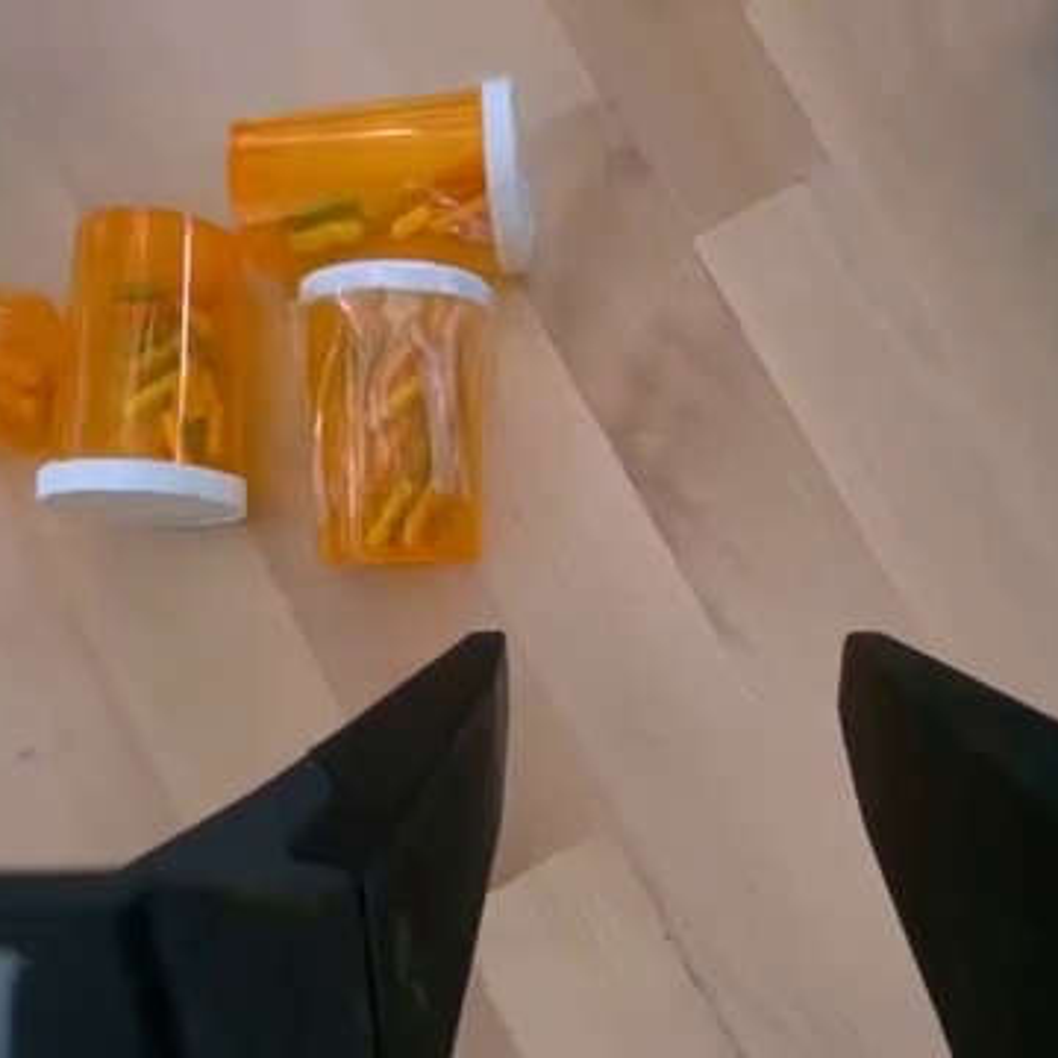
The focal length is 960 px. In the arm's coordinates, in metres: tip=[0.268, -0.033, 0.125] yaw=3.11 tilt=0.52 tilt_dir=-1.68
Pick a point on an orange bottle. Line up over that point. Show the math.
Orange bottle: pixel (395, 312)
Spot straight below the gripper: (593, 688)
Error right in the image ≈ -0.047 m
Error up in the image ≈ 0.082 m
Image right, in the arm's axes = (cos(yaw), sin(yaw)) = (cos(3.11), sin(3.11)) = (-1.000, 0.032)
Image up, in the arm's axes = (-sin(yaw), cos(yaw)) = (-0.032, -1.000)
Move = error right × image right + error up × image up = -0.047 × (-1.000, 0.032) + 0.082 × (-0.032, -1.000) = (0.044, -0.084) m
Goal = tip + move = (0.268, -0.033) + (0.044, -0.084) = (0.312, -0.117) m
Distance to move = √(0.044² + (-0.084)²) = 0.095 m
Lined up before the move (within 0.02 m)? 0.095 ≥ 0.02, so no
